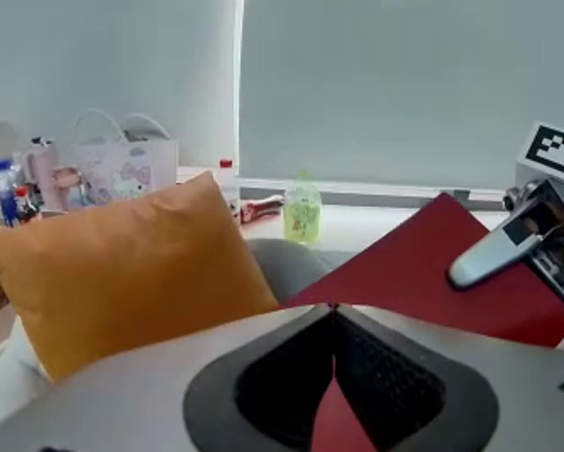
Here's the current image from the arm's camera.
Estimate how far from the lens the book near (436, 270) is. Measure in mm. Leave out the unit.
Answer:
199
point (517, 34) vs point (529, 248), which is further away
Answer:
point (517, 34)
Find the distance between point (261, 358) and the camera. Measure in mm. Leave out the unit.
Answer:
79
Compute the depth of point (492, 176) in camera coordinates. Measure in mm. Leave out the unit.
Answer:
766
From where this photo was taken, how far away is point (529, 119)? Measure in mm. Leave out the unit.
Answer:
623
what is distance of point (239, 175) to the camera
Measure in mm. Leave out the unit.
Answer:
843
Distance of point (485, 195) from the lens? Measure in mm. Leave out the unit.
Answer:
885
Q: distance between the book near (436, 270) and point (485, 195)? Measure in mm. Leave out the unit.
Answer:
1015
